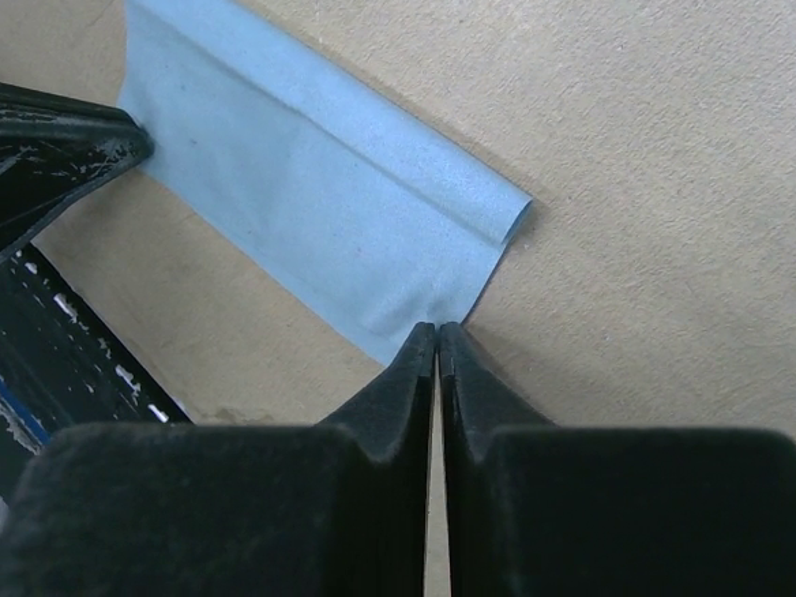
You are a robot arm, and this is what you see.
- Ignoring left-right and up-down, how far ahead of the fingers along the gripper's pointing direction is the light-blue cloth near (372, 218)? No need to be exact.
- 27 mm
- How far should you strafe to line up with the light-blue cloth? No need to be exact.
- Left 18 mm
